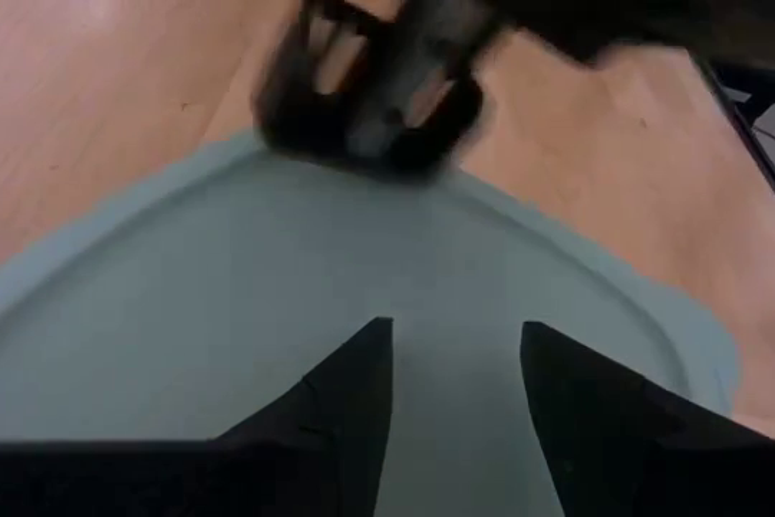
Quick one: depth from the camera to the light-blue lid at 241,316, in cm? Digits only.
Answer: 12.2
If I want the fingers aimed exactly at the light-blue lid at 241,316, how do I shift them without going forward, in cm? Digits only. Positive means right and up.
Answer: -5.6, 0.0
